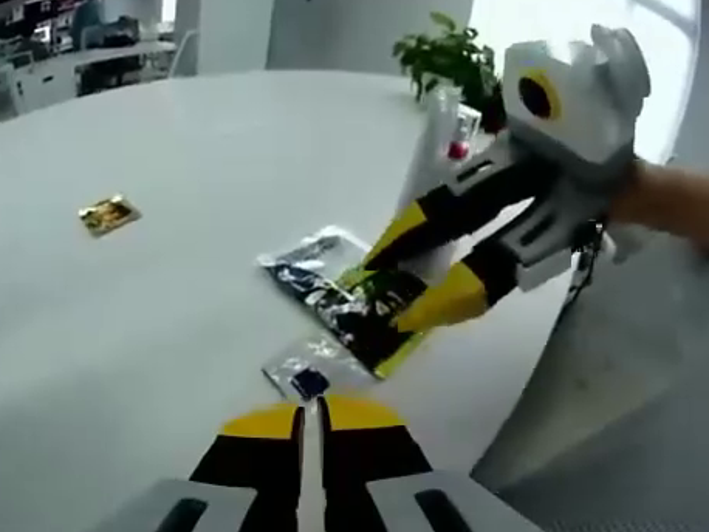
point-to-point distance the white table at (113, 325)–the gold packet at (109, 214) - 17.0 cm
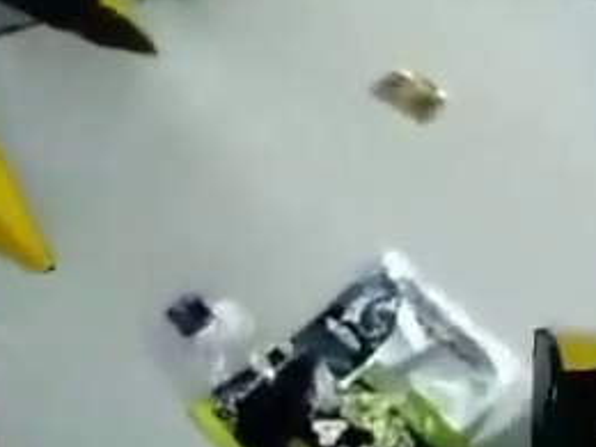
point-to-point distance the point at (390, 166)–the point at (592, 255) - 18.6 cm
